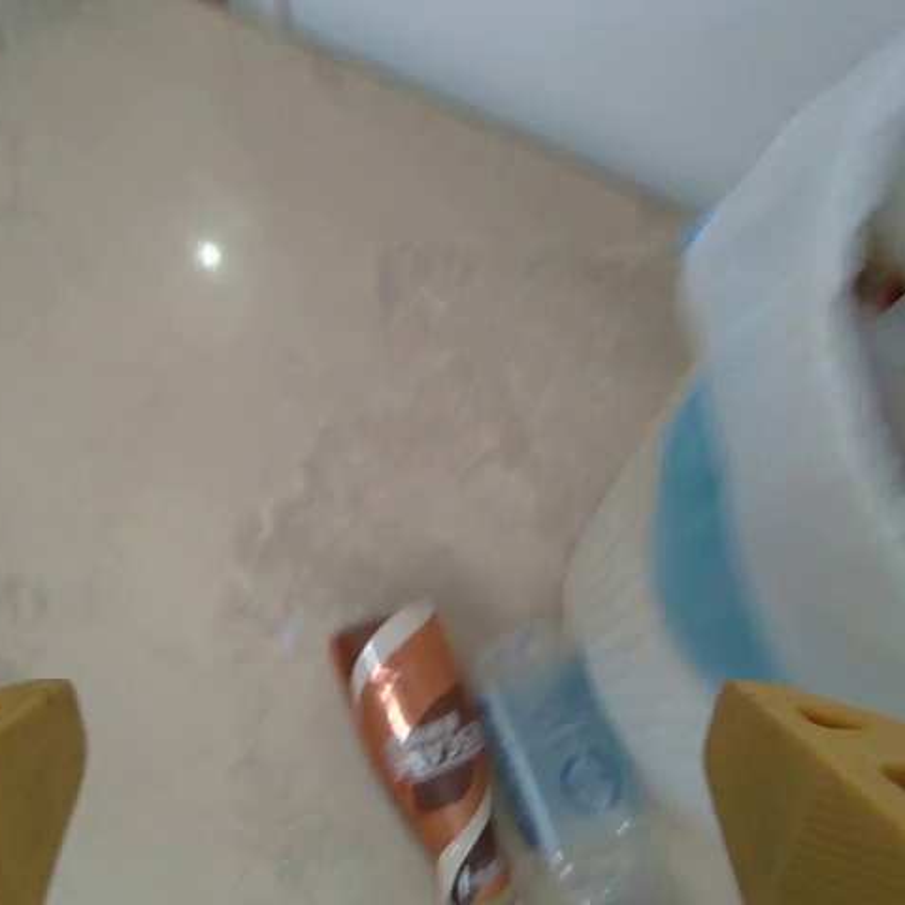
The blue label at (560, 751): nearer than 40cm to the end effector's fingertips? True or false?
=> true
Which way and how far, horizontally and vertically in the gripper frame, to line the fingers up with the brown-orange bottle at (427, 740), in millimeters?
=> It's 14mm to the right and 200mm down in the gripper's frame.
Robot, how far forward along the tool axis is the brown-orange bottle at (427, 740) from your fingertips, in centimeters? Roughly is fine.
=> 18cm or so.
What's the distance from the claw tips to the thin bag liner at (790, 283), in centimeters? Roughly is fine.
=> About 13cm straight-line.
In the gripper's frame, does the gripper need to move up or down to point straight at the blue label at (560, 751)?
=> In the tool frame, pointing straight at the blue label at (560, 751) requires the gripper to move down.
